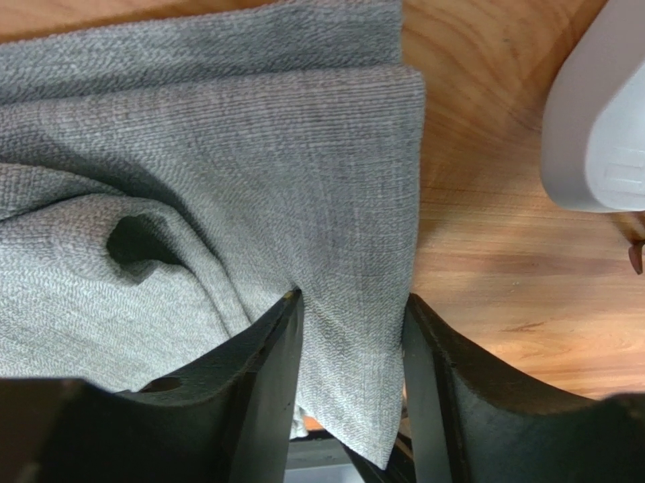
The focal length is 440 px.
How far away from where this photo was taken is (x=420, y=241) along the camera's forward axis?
15.7 cm

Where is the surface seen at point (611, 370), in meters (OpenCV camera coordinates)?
(0.233, 0.105, 0.333)

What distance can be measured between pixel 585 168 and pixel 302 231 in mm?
74

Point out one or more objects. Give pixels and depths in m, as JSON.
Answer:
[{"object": "napkin", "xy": [222, 151], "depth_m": 0.106}]

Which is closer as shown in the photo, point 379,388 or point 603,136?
point 603,136

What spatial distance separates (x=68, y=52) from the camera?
0.09 m

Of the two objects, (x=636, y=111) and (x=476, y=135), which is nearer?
(x=636, y=111)

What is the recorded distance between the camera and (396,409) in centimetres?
16.4

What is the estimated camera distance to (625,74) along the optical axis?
0.266ft

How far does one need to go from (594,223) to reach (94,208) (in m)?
0.16

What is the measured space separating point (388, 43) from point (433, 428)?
0.08 m

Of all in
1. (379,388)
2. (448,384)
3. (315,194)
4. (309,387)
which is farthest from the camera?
(309,387)

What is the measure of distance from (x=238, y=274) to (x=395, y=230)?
59 mm

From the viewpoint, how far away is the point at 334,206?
116 mm

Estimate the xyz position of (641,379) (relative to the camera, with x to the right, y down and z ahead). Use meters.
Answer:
(0.289, 0.125, 0.370)

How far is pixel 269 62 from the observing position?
9.5cm

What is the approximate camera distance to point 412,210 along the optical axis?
11.6cm

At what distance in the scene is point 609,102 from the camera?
8.5 cm
